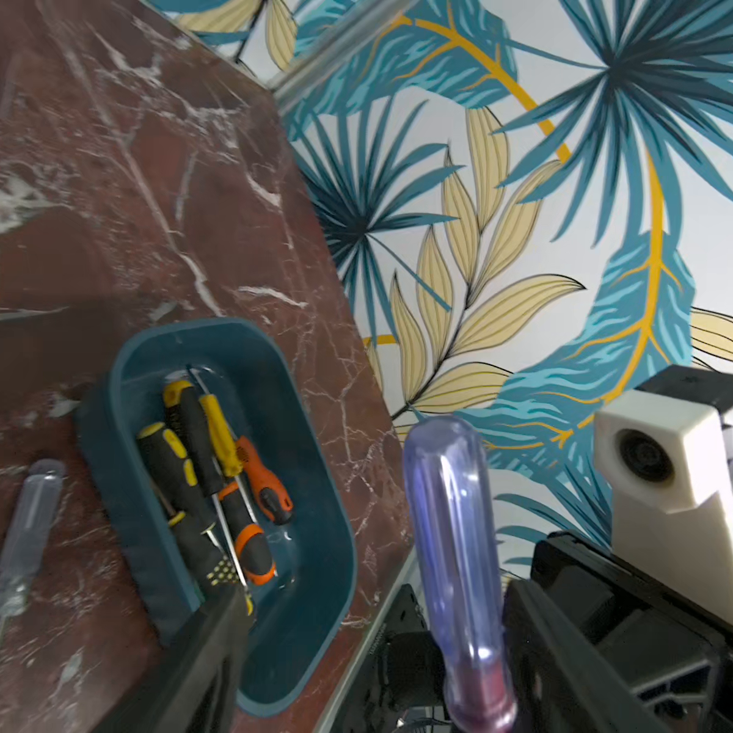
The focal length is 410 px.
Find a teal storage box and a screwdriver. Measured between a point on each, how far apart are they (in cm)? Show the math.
Teal storage box: at (303, 601), depth ≈ 35.7 cm
Screwdriver: at (271, 495), depth ≈ 36.5 cm
Offset across the image ≈ 9.0 cm
Depth offset = 36.5 − 35.7 = 0.8 cm
Total distance = √(offset across the image² + depth offset²) = √(9.0² + 0.8²) = 9.0 cm
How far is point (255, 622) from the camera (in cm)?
33.0
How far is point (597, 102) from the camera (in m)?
0.558
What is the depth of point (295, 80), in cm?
70.0
